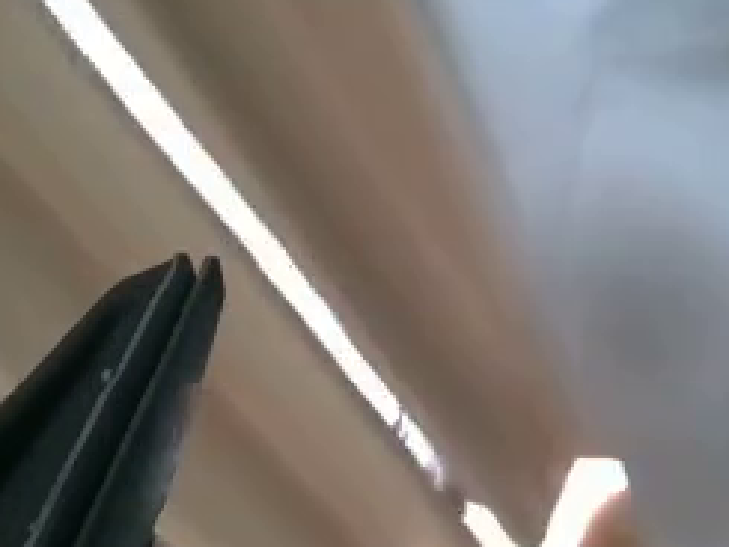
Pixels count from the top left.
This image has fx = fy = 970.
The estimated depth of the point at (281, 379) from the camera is 926 mm.
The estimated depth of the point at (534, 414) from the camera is 1110 mm.
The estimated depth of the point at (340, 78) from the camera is 803 mm.
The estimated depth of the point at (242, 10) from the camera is 746 mm.
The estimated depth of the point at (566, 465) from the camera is 1179 mm.
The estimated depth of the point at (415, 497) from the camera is 1028 mm.
